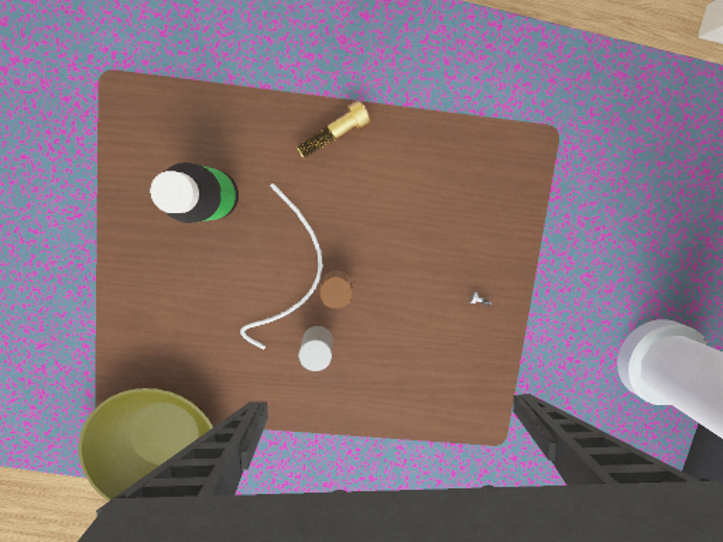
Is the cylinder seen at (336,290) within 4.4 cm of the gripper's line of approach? Yes
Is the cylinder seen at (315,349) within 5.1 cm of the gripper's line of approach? No
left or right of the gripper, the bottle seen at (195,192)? Left
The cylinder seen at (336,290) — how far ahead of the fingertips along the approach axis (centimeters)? Approx. 23.2 cm
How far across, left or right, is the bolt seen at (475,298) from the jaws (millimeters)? 107 mm to the right
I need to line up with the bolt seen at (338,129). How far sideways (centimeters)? 2.9 cm to the left
